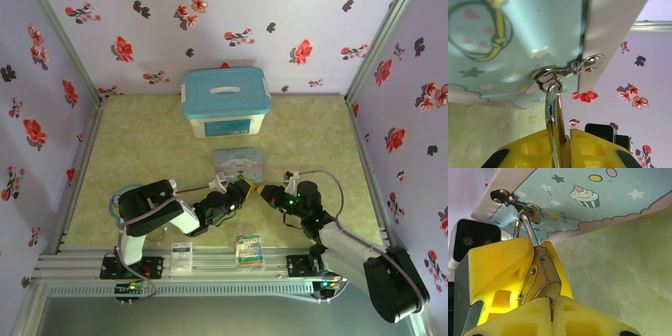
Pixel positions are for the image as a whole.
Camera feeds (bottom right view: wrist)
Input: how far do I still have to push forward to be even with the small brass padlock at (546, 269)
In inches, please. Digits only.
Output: 0.6
